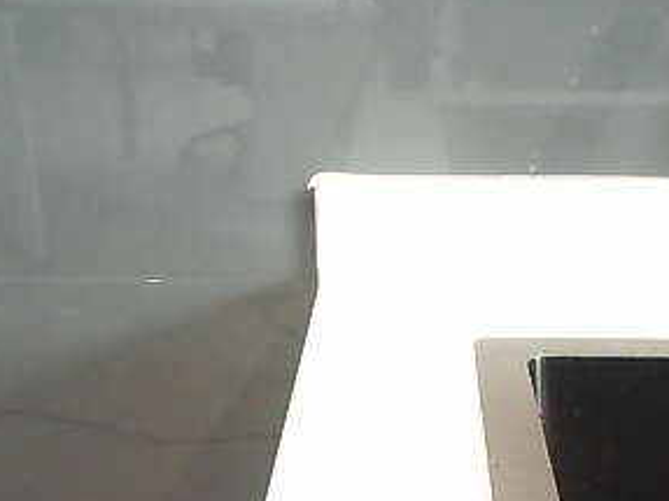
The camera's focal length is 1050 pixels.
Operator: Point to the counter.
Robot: (397, 464)
